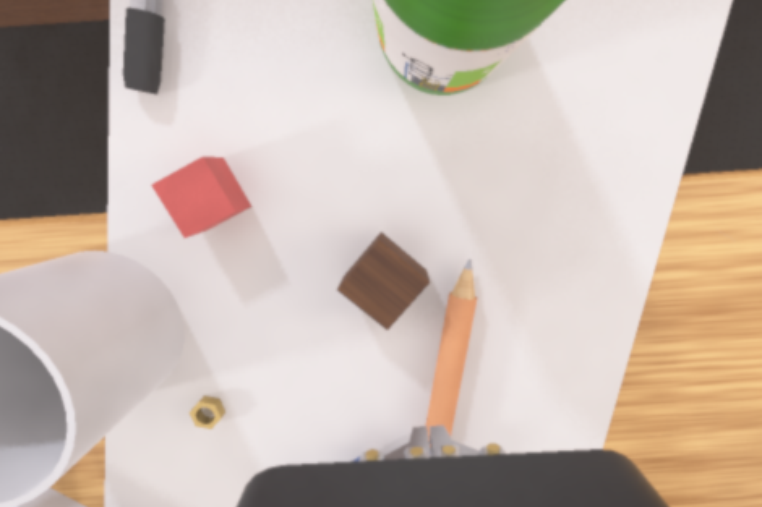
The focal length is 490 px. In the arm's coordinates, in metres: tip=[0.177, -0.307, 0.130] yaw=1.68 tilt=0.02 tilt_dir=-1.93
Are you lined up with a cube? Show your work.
Cube: at (385, 281)
Spot straight below the gripper: (418, 345)
Offset right in the picture ~ -0.016 m
Offset up in the picture ~ 0.046 m
Picture right, in the arm's axes = (cos(yaw), sin(yaw)) = (cos(1.68), sin(1.68)) = (-0.109, 0.994)
Picture up, in the arm's axes = (-sin(yaw), cos(yaw)) = (-0.994, -0.109)
Move = offset right * picture right + offset up * picture up = -0.016 * (-0.109, 0.994) + 0.046 * (-0.994, -0.109) = (-0.044, -0.021) m
Goal = tip + move = (0.177, -0.307) + (-0.044, -0.021) = (0.133, -0.328) m
Length of the move = sqrt((-0.044)**2 + (-0.021)**2) = 0.049 m
Lined up (within 0.02 m)? 0.049 >= 0.02, so no
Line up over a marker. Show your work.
Marker: at (453, 352)
Spot straight below the gripper: (418, 345)
Offset right in the picture ~ 0.018 m
Offset up in the picture ~ 0.001 m
Picture right, in the arm's axes = (cos(yaw), sin(yaw)) = (cos(1.68), sin(1.68)) = (-0.109, 0.994)
Picture up, in the arm's axes = (-sin(yaw), cos(yaw)) = (-0.994, -0.109)
Move = offset right * picture right + offset up * picture up = 0.018 * (-0.109, 0.994) + 0.001 * (-0.994, -0.109) = (-0.003, 0.018) m
Goal = tip + move = (0.177, -0.307) + (-0.003, 0.018) = (0.174, -0.289) m
Length of the move = sqrt((-0.003)**2 + 0.018**2) = 0.018 m
Already lined up (within 0.02 m)? 0.018 < 0.02, so yes
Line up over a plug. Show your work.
Plug: at (143, 34)
Spot straight below the gripper: (418, 345)
Offset right in the picture ~ -0.124 m
Offset up in the picture ~ 0.163 m
Picture right, in the arm's axes = (cos(yaw), sin(yaw)) = (cos(1.68), sin(1.68)) = (-0.109, 0.994)
Picture up, in the arm's axes = (-sin(yaw), cos(yaw)) = (-0.994, -0.109)
Move = offset right * picture right + offset up * picture up = -0.124 * (-0.109, 0.994) + 0.163 * (-0.994, -0.109) = (-0.149, -0.141) m
Goal = tip + move = (0.177, -0.307) + (-0.149, -0.141) = (0.028, -0.448) m
Length of the move = sqrt((-0.149)**2 + (-0.141)**2) = 0.205 m
Already lined up (within 0.02 m)? 0.205 >= 0.02, so no
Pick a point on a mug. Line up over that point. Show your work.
Mug: at (0, 397)
Spot straight below the gripper: (418, 345)
Offset right in the picture ~ -0.209 m
Offset up in the picture ~ -0.004 m
Picture right, in the arm's axes = (cos(yaw), sin(yaw)) = (cos(1.68), sin(1.68)) = (-0.109, 0.994)
Picture up, in the arm's axes = (-sin(yaw), cos(yaw)) = (-0.994, -0.109)
Move = offset right * picture right + offset up * picture up = -0.209 * (-0.109, 0.994) + (-0.004) * (-0.994, -0.109) = (0.027, -0.207) m
Goal = tip + move = (0.177, -0.307) + (0.027, -0.207) = (0.204, -0.514) m
Length of the move = sqrt(0.027**2 + (-0.207)**2) = 0.209 m
Already lined up (within 0.02 m)? 0.209 >= 0.02, so no
